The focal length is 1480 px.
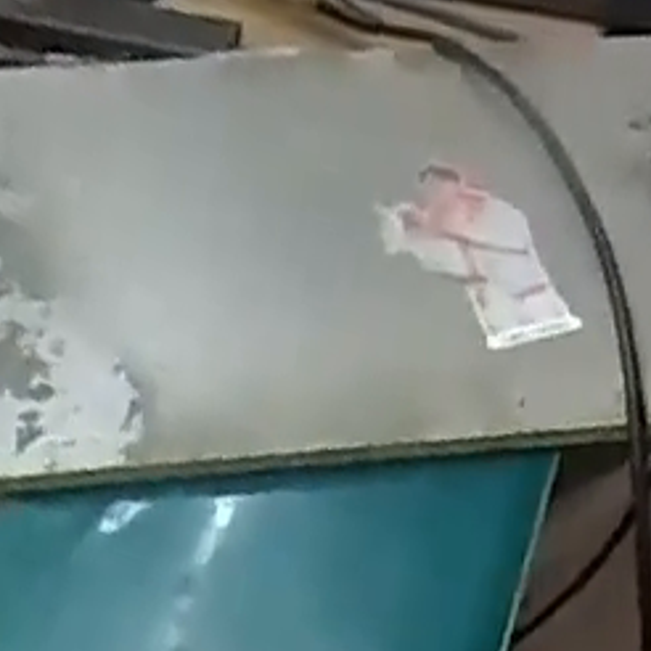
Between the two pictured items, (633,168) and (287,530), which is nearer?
(287,530)

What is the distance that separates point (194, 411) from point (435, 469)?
7.7cm

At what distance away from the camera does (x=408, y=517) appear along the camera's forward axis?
0.451 m

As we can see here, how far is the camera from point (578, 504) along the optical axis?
71.2cm

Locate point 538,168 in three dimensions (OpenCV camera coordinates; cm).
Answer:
(7.3, -5.3, 52.0)

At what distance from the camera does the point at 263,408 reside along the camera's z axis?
1.533 feet

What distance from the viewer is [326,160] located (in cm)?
54.8

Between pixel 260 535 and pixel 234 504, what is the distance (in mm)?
13

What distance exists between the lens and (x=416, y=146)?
0.555 metres

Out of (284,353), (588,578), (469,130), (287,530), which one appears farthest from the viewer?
(588,578)

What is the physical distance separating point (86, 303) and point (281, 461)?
8.7 cm

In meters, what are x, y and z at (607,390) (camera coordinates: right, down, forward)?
(0.089, 0.021, 0.476)

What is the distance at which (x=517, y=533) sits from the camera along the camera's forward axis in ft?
1.498

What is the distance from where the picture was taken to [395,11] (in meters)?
0.654

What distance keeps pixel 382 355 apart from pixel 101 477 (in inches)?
4.14

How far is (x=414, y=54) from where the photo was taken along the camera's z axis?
60.3 cm

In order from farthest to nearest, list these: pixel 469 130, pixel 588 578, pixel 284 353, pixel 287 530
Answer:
pixel 588 578
pixel 469 130
pixel 284 353
pixel 287 530

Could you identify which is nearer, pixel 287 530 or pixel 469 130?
pixel 287 530

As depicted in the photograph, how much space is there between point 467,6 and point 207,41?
12.0cm

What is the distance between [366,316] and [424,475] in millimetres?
66

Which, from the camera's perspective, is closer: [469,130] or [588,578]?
[469,130]

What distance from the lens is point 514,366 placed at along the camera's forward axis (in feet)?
1.583

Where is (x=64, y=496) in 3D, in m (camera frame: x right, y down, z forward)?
(-0.077, 0.050, 0.434)
